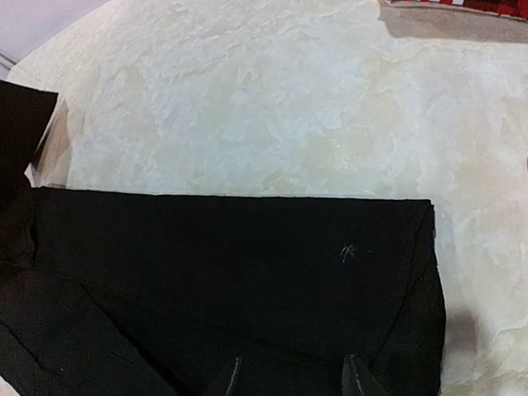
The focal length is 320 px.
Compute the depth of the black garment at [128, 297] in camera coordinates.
8.9 inches.
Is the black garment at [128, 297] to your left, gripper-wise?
Yes.
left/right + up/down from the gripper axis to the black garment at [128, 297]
5.1 inches left and 2.9 inches down.
